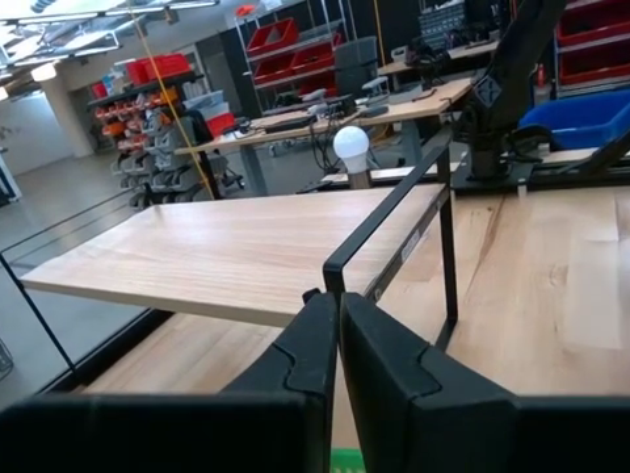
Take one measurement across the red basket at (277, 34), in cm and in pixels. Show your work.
Actual size ≈ 56.0 cm
Edge pixels: (248, 45), (297, 29)
Size in pixels = √((297 − 248)² + (45 − 29)²) = 52 px
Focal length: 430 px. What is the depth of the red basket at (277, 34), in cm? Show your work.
Distance = focal length × actual size ÷ size in pixels = 430 × 56.0 ÷ 52 = 463.1 cm
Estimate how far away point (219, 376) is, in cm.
44.8
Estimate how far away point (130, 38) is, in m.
4.41
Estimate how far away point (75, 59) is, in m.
4.31
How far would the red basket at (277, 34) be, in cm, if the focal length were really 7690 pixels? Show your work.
Distance = focal length × actual size ÷ size in pixels = 7690 × 56.0 ÷ 52 = 8281.5 cm
